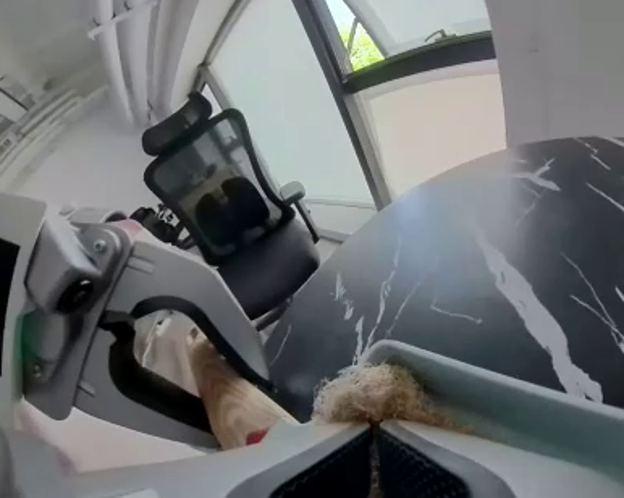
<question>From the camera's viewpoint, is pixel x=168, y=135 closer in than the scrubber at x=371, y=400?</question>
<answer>no</answer>
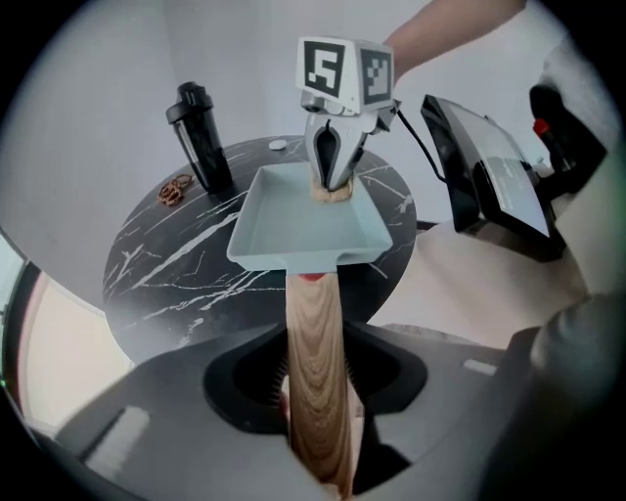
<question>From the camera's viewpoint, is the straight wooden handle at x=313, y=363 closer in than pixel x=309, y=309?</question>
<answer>yes</answer>
